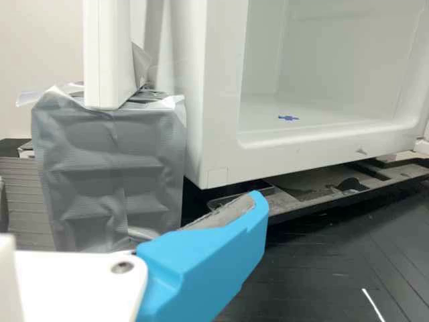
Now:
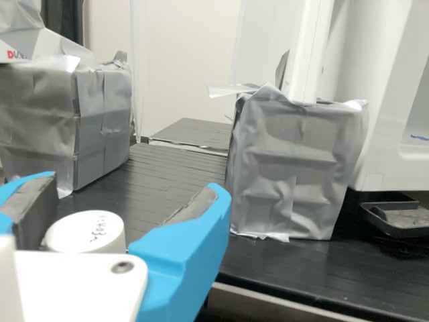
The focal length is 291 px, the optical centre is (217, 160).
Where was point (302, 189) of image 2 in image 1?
[134, 200]
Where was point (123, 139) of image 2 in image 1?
out of view
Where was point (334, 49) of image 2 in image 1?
[166, 37]
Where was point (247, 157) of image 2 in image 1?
[55, 177]
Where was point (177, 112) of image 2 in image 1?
hidden
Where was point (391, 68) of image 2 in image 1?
[204, 58]
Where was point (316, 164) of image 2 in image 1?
[141, 172]
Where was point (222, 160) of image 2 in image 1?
hidden
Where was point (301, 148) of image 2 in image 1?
[119, 157]
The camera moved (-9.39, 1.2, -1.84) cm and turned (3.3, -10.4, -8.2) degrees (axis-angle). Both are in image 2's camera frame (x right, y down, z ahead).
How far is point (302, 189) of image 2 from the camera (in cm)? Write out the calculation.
Same point in image 1: (134, 200)
Lens distortion: small
With the camera's turn undone = (134, 200) rotated by (-3.3, 10.4, 8.2) degrees = (182, 207)
Parallax in x = 182 - 302 = -120 px
Pixels from centre = 182 - 217 = -35 px
Depth = (focal length × move right - pixels from centre × move ahead) / parallax = (291 × (-9.39) - (-35) × (-1.84)) / (-120) = (-2732.49 - 64.4) / (-120) = -2796.89 / (-120) = 23.3 cm
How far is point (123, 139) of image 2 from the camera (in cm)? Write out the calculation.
Same point in image 1: out of view, so can't triangulate
Depth by eye ≈ 34.9 cm
